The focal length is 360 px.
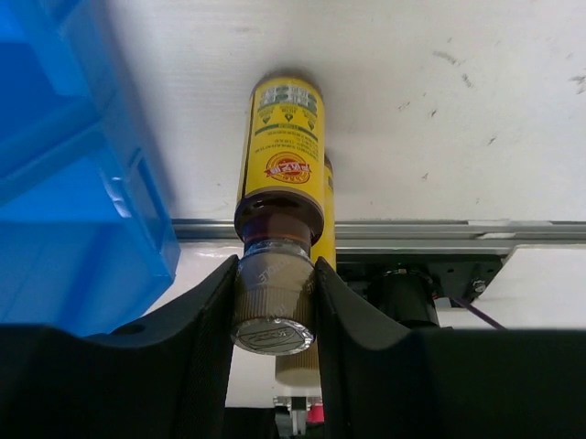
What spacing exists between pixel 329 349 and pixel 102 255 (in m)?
0.257

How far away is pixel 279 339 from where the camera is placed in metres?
0.123

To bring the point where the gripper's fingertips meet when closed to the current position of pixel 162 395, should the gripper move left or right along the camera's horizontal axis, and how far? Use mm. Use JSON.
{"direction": "left", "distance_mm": 17}

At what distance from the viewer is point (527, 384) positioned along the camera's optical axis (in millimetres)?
31

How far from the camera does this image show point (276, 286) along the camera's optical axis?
120 millimetres

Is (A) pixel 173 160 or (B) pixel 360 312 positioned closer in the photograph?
(B) pixel 360 312

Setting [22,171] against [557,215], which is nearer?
[22,171]

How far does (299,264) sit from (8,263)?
27.8 centimetres

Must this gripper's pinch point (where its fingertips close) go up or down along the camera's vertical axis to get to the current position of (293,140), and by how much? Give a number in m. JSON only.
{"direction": "up", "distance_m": 0.056}

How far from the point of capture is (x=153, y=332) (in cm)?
7.3

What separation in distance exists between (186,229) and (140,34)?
0.547 ft

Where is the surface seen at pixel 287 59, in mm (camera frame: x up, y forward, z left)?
(95, 205, 4)

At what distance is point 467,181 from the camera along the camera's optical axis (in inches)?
10.79

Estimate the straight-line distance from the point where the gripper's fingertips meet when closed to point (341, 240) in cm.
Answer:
19.2

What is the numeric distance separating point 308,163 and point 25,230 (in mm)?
278

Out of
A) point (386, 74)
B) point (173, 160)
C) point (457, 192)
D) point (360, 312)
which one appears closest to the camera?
point (360, 312)

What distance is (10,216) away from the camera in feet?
0.997

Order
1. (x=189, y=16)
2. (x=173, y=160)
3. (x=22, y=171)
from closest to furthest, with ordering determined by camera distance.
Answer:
(x=22, y=171) → (x=189, y=16) → (x=173, y=160)

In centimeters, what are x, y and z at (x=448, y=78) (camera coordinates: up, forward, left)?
(8.8, 21.2, -9.2)

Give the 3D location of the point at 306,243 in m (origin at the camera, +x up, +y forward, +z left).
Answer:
(-0.007, 0.143, -0.005)

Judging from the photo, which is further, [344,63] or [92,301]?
[92,301]

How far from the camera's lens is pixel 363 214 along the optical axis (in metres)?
0.305

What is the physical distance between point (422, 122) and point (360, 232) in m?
0.119

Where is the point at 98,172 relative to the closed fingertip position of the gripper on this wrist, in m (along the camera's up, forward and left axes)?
(0.046, 0.047, 0.101)

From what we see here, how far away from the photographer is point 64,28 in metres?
0.147

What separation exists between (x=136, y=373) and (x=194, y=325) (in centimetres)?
3.0

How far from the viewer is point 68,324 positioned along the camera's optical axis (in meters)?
0.253
